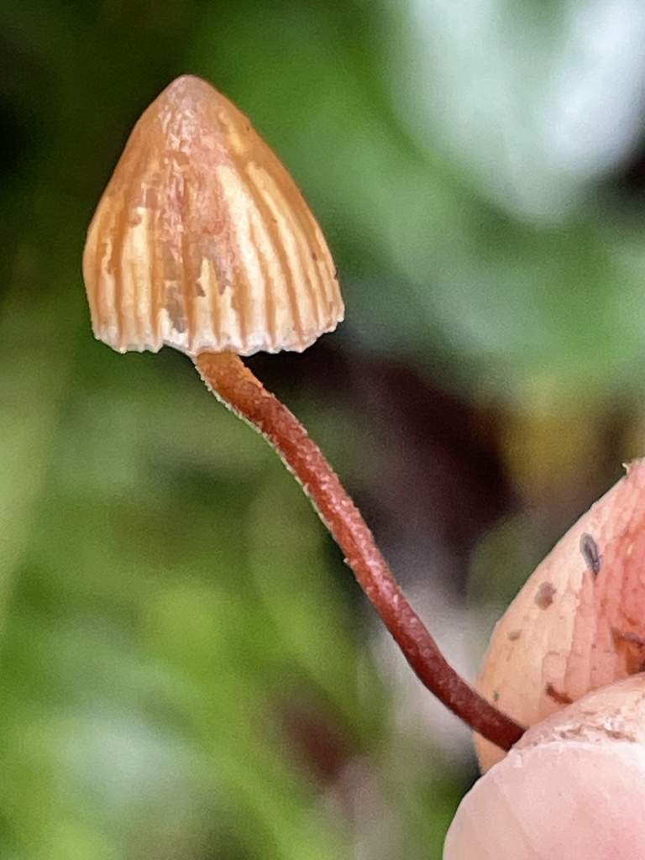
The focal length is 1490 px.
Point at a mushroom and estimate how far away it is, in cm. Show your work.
Position in the image: (243, 297)
Endpoints: (144, 112), (506, 747)
Apparent size = sqrt((506 - 144)**2 + (747 - 112)**2) = 731 px
Real size ~ 3.8 cm
Depth = focal length * real size / apparent size = 1490 * 3.8 / 731 = 7.7 cm
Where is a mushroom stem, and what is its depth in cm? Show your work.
Position in the image: (352, 542)
Endpoints: (217, 353), (503, 748)
Apparent size = sqrt((503 - 217)**2 + (748 - 353)**2) = 488 px
Real size ~ 2.8 cm
Depth = focal length * real size / apparent size = 1490 * 2.8 / 488 = 8.5 cm
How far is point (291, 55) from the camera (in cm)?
11.3
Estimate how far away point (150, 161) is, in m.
0.077
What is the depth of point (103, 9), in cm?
11.3
